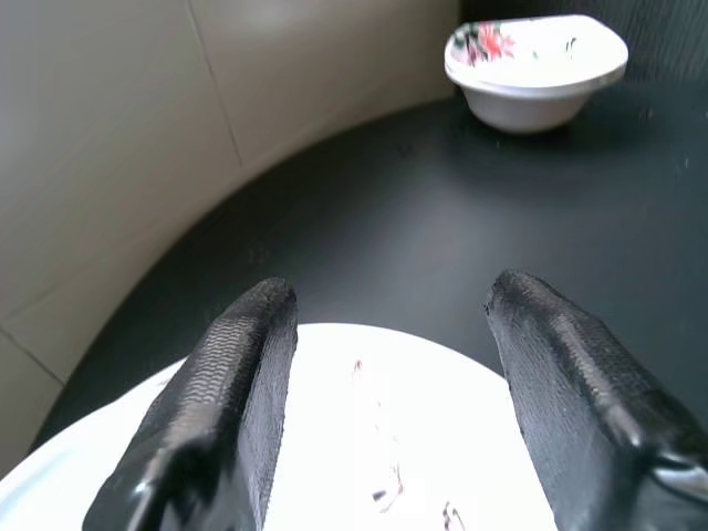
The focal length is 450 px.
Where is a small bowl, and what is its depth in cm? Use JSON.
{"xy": [535, 66], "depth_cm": 38.3}
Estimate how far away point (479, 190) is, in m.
0.312
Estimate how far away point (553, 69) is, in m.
0.378
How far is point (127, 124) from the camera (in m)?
0.276
